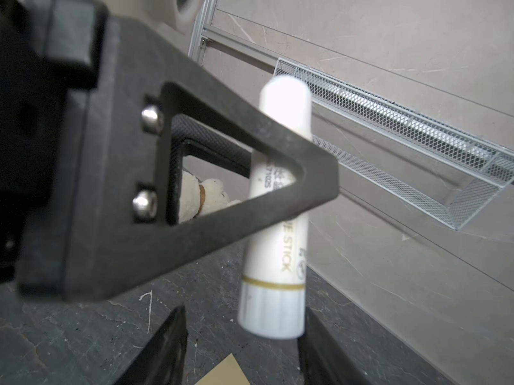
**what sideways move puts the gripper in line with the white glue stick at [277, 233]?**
0.5 in right

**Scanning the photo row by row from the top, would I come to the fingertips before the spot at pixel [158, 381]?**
yes

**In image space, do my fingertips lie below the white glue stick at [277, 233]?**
yes

